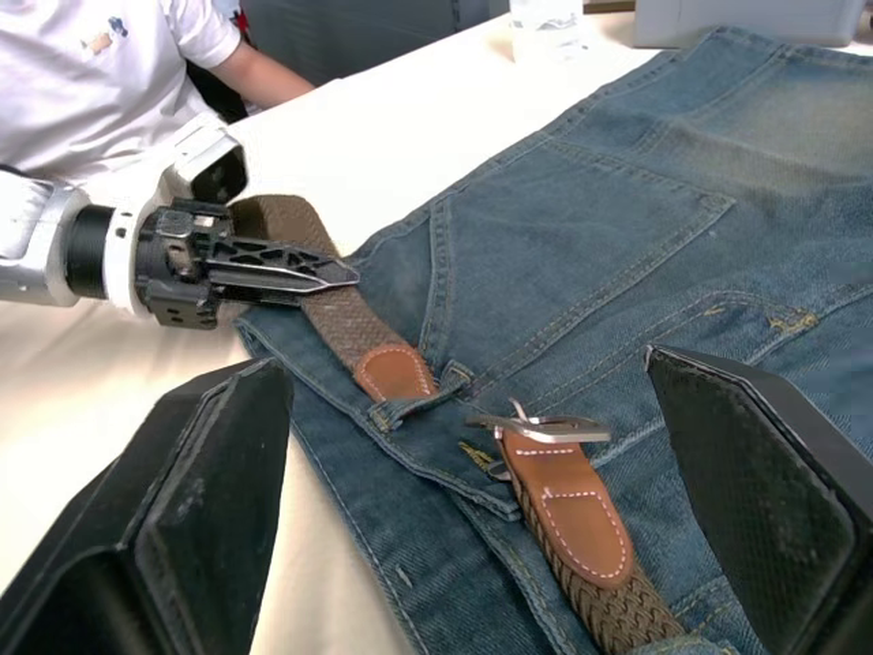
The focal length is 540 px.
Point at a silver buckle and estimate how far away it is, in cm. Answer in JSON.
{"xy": [540, 429], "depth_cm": 19.2}
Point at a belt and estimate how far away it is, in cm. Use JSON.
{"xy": [570, 515], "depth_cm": 17.2}
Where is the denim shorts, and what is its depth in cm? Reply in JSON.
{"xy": [689, 212], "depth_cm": 31.1}
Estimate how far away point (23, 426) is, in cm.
30.2
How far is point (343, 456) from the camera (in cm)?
22.3
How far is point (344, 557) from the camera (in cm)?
20.8
